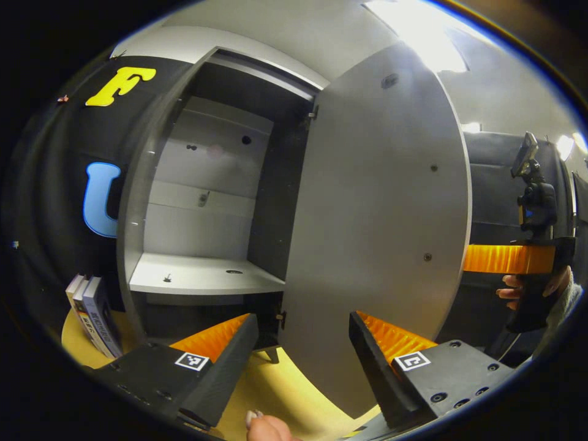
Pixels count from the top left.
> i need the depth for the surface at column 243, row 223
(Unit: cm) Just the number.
63.1
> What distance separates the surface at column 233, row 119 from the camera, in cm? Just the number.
56.5
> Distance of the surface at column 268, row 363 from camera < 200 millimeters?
No.
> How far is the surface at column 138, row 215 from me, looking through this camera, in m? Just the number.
0.334
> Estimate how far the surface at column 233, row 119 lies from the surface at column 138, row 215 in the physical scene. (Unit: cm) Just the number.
46.5
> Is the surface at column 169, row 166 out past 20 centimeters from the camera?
Yes.
